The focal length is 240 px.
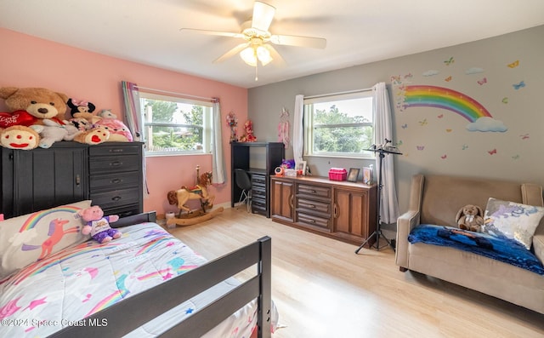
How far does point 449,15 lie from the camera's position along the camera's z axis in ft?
6.94

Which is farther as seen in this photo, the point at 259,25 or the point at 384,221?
the point at 384,221

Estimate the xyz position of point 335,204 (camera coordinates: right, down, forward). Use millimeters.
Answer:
(877, 495, 3320)

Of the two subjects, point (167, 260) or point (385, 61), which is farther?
point (385, 61)

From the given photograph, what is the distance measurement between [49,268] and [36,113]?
1745 mm

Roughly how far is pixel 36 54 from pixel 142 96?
1.14 m

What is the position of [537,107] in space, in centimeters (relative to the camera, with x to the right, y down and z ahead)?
(264, -61, 238)

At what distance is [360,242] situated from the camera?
10.1ft

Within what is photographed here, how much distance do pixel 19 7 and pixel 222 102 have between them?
2.81 meters

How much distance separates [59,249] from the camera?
187cm

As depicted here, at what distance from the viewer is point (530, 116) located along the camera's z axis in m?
2.42

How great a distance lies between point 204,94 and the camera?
427 cm

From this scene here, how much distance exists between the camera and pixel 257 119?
4.89 meters

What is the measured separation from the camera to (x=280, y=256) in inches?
110

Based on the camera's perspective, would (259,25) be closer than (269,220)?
Yes

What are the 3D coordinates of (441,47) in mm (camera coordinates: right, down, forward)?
(1993, -1429, 2816)

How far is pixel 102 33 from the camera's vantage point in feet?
8.24

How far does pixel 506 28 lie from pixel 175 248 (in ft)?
12.2

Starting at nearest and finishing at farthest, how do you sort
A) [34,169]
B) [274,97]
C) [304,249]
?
[34,169], [304,249], [274,97]

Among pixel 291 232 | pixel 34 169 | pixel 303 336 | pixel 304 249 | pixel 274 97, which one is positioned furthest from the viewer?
pixel 274 97

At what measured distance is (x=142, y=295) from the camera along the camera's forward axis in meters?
0.80

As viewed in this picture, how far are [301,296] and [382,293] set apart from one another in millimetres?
722

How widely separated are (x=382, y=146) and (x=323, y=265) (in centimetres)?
170
